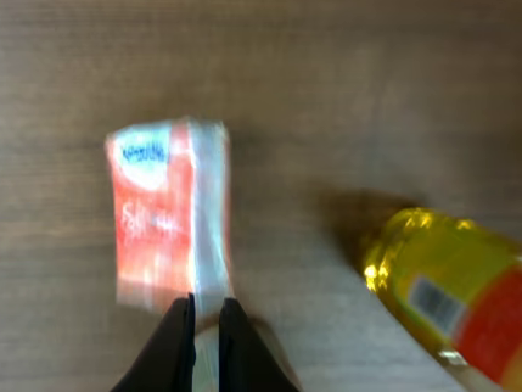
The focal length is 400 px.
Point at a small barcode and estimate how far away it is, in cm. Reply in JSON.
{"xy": [433, 302], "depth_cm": 17.7}
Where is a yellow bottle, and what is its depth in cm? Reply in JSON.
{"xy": [500, 317], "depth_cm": 14.7}
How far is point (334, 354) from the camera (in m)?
0.247
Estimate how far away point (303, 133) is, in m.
0.217
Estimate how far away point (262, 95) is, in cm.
21.1
